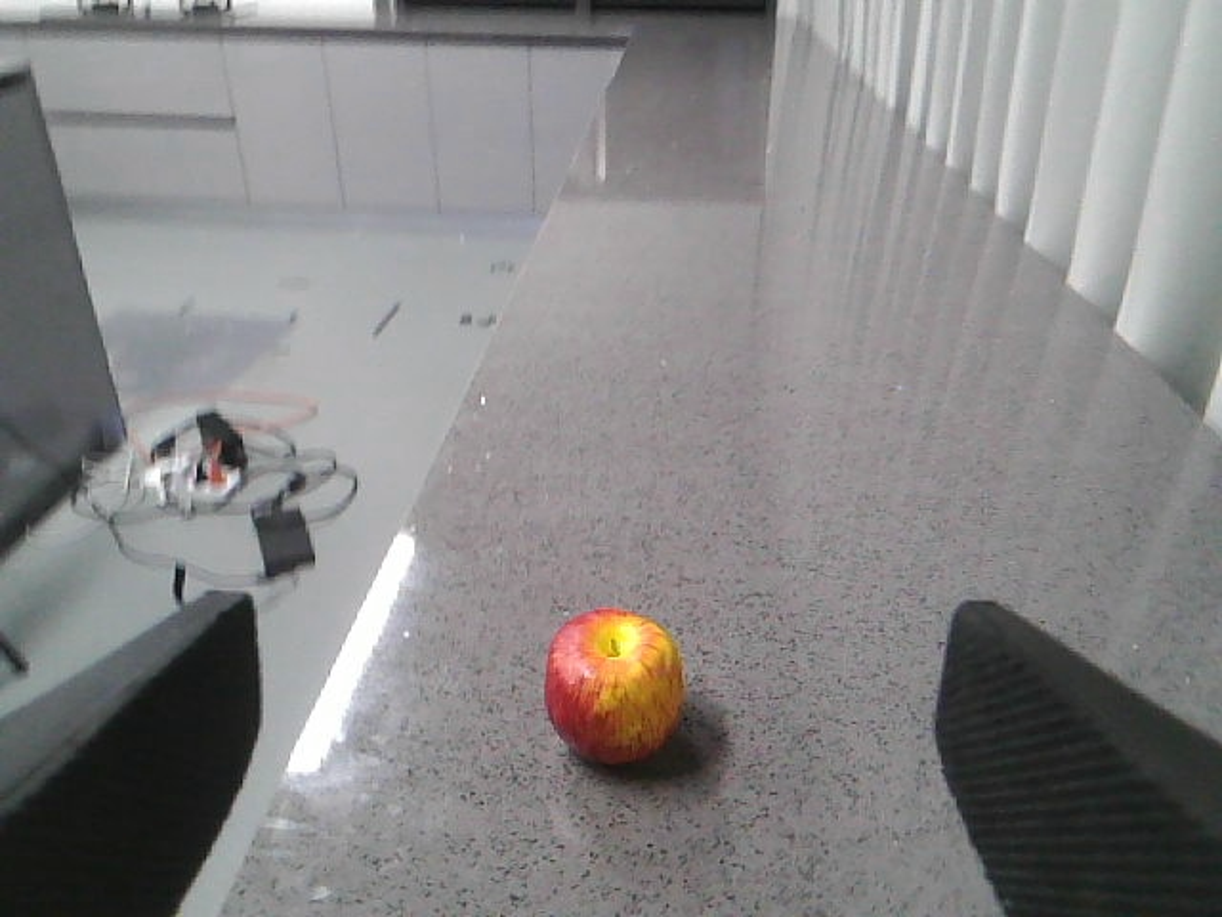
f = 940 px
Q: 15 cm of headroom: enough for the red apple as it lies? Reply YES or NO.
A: YES.
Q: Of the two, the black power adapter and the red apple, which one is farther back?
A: The black power adapter.
